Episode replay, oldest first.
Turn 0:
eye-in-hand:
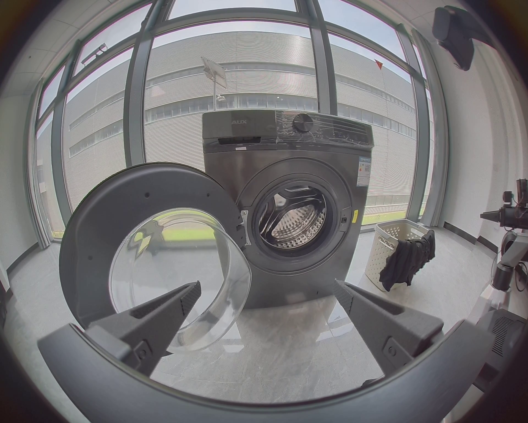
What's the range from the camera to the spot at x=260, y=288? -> 568mm.
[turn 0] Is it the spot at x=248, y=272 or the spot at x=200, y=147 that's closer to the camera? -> The spot at x=248, y=272.
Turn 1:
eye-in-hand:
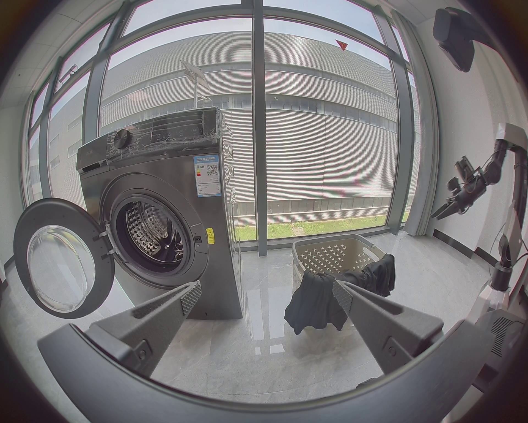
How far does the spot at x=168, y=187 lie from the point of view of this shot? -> 348mm.
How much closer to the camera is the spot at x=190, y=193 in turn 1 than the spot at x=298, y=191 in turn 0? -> 107mm.
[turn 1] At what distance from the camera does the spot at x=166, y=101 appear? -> 739mm.
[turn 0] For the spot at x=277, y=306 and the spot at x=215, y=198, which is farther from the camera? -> The spot at x=277, y=306.
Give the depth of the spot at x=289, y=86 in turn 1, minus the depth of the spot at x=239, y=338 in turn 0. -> 311mm.
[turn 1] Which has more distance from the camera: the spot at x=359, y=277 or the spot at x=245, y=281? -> The spot at x=245, y=281.
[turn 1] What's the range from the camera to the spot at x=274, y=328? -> 533mm.
